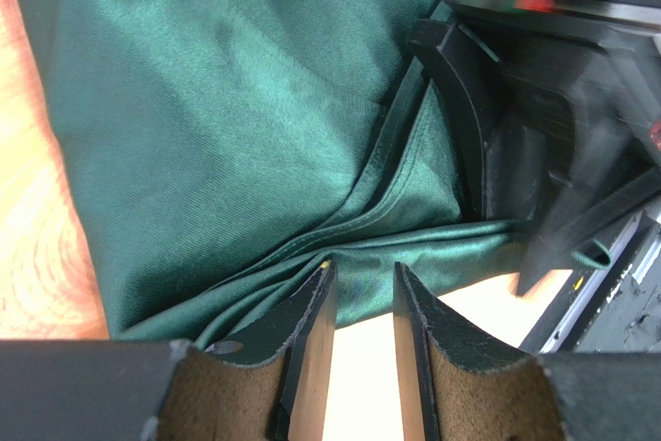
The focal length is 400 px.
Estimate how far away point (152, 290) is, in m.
0.127
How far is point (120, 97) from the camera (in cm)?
12.1
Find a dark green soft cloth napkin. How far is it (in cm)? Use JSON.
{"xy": [251, 130], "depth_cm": 14.1}
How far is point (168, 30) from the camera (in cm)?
12.4
